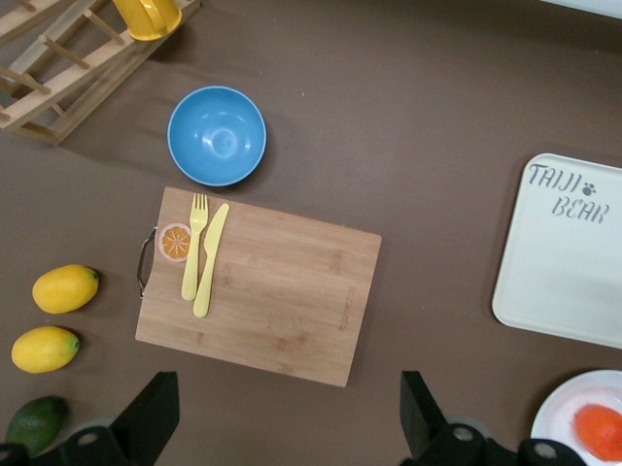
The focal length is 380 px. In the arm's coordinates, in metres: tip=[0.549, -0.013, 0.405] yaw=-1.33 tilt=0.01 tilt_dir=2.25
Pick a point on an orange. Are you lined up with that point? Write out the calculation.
Orange: pixel (173, 243)
Spot straight below the gripper: (311, 254)
Gap right in the image ≈ -0.202 m
Gap up in the image ≈ 0.021 m
Image right, in the arm's axes = (cos(yaw), sin(yaw)) = (cos(-1.33), sin(-1.33)) = (0.238, -0.971)
Image up, in the arm's axes = (-sin(yaw), cos(yaw)) = (0.971, 0.238)
Move = gap right · image right + gap up · image up = -0.202 · (0.238, -0.971) + 0.021 · (0.971, 0.238) = (-0.028, 0.201) m
Target = tip + move = (0.549, -0.013) + (-0.028, 0.201) = (0.521, 0.188) m
Length of the move = √((-0.028)² + 0.201²) = 0.203 m
Lined up (within 0.02 m)? 0.203 ≥ 0.02, so no
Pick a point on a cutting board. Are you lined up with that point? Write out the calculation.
Cutting board: pixel (293, 274)
Spot straight below the gripper: (311, 254)
Gap right in the image ≈ -0.027 m
Gap up in the image ≈ -0.028 m
Image right, in the arm's axes = (cos(yaw), sin(yaw)) = (cos(-1.33), sin(-1.33)) = (0.238, -0.971)
Image up, in the arm's axes = (-sin(yaw), cos(yaw)) = (0.971, 0.238)
Move = gap right · image right + gap up · image up = -0.027 · (0.238, -0.971) + (-0.028) · (0.971, 0.238) = (-0.034, 0.020) m
Target = tip + move = (0.549, -0.013) + (-0.034, 0.020) = (0.515, 0.007) m
Length of the move = √((-0.034)² + 0.020²) = 0.039 m
Lined up (within 0.02 m)? 0.039 ≥ 0.02, so no
